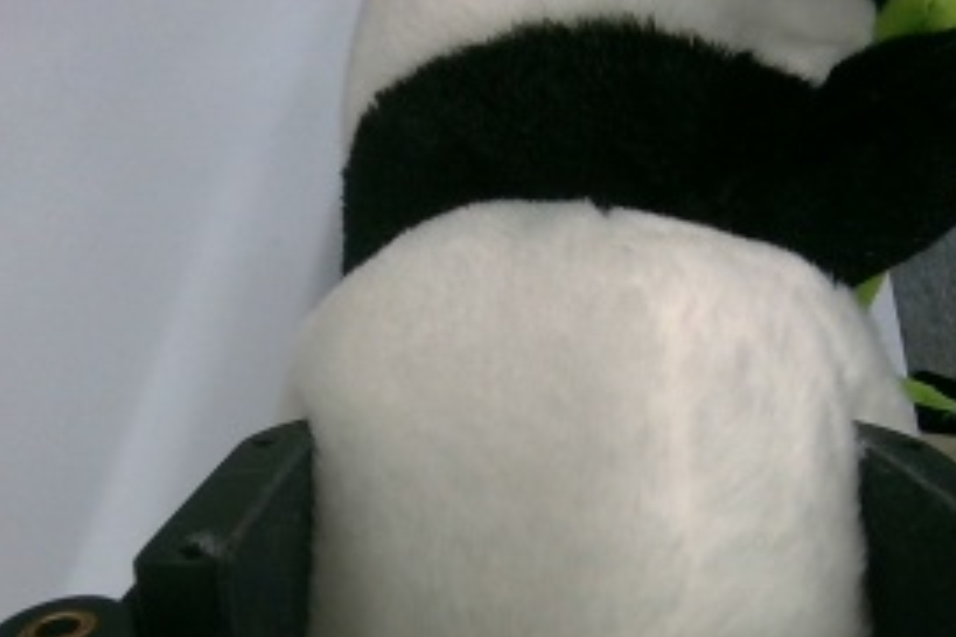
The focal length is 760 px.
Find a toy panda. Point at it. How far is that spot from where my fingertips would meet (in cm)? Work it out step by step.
Where the fingertips would meet: at (572, 467), depth ≈ 11.4 cm
Toy panda: at (649, 162), depth ≈ 11.9 cm
Ahead = object depth - fingertip depth = 11.9 - 11.4 = 0.5 cm
Right of the fingertips ≈ 1.3 cm
Down from the fingertips ≈ -4.7 cm
Total distance = √(ahead² + right² + down²) = √(0.5² + 1.3² + (-4.7)²) = 4.9 cm
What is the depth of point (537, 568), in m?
0.082
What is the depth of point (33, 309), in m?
0.242
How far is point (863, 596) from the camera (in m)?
0.086
